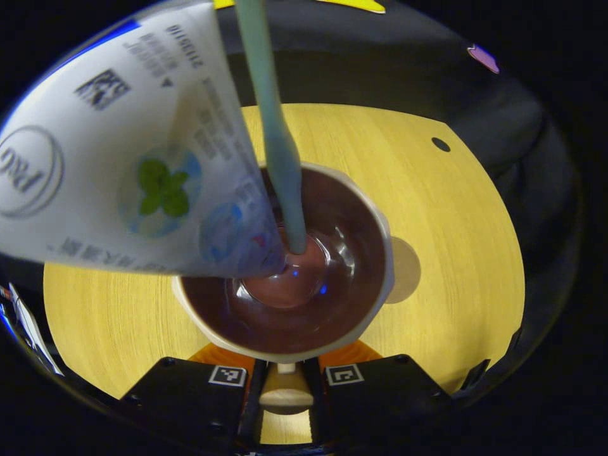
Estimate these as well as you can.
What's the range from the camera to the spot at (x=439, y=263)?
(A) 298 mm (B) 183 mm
(A)
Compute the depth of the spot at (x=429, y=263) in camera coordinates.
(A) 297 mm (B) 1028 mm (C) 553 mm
(A)
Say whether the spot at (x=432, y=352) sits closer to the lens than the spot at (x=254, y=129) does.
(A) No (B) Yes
(B)
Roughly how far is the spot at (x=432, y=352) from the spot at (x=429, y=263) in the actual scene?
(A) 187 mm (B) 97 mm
(A)
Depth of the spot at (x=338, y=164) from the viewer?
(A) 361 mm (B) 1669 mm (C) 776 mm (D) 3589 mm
(A)
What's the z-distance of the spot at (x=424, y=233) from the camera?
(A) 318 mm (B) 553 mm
(A)
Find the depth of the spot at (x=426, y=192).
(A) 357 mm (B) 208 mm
(A)
